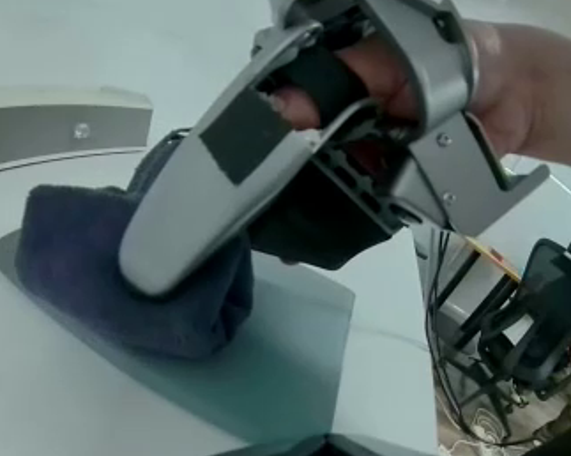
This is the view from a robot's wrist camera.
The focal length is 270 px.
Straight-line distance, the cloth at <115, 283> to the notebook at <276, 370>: 9 cm.
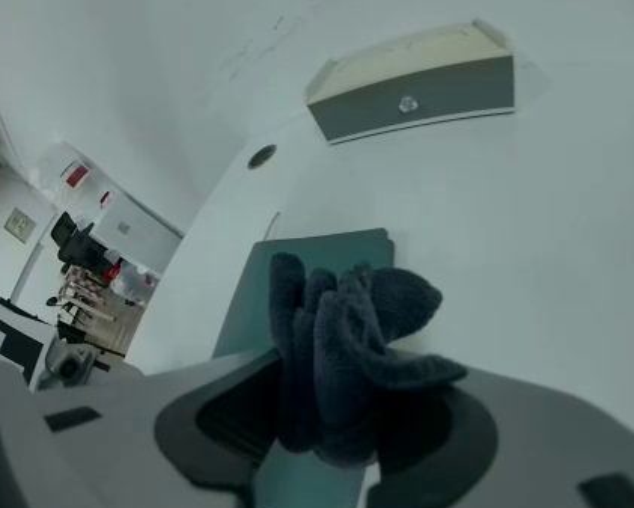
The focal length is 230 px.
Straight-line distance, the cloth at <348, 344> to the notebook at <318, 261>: 11 cm.
